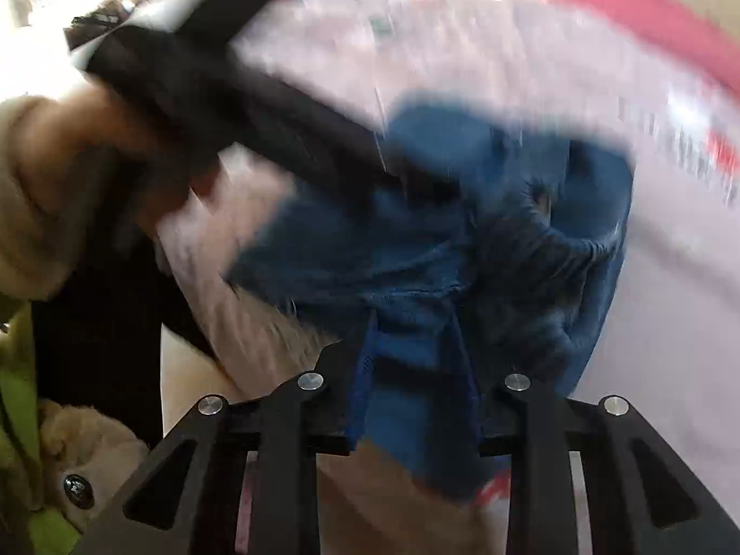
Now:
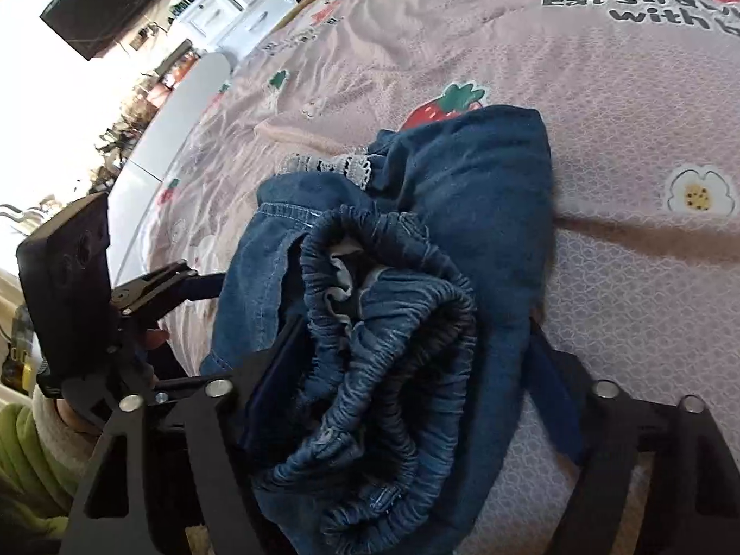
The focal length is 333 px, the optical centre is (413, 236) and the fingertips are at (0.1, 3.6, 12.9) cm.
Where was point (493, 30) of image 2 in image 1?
[583, 95]
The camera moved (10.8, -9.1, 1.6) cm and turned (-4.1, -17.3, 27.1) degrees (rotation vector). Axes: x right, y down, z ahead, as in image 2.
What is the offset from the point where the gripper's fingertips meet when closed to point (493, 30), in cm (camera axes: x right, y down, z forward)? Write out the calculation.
In image 1: (583, 95)
Lens distortion: too large to triangulate
Depth by eye ~ 21.2 cm
Right of the camera ~ 6.0 cm
Down from the camera ~ -15.6 cm
From the fingertips = (right, down, depth) - fingertips = (6.0, -15.6, 21.2) - (0.1, 3.6, 12.9) = (5.9, -19.2, 8.3) cm
Between the fingers? no
